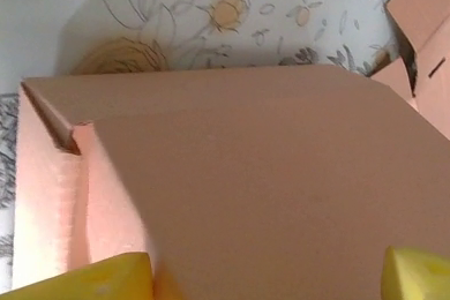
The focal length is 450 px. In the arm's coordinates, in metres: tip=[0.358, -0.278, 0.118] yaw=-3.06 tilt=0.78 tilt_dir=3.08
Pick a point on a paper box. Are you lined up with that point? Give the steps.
Paper box: at (270, 182)
Going straight down, the gripper lands at: (222, 234)
Gap right in the image ≈ 0.025 m
Gap up in the image ≈ -0.005 m (measured parallel to the ground, though from here the point appears above the landing spot)
Image right, in the arm's axes = (cos(yaw), sin(yaw)) = (cos(-3.06), sin(-3.06)) = (-0.997, -0.082)
Image up, in the arm's axes = (-sin(yaw), cos(yaw)) = (0.082, -0.997)
Move = gap right × image right + gap up × image up = 0.025 × (-0.997, -0.082) + (-0.005) × (0.082, -0.997) = (-0.025, 0.003) m
Target = tip + move = (0.358, -0.278) + (-0.025, 0.003) = (0.333, -0.275) m
Length of the move = √((-0.025)² + 0.003²) = 0.025 m
Lined up (within 0.02 m)? 0.025 ≥ 0.02, so no
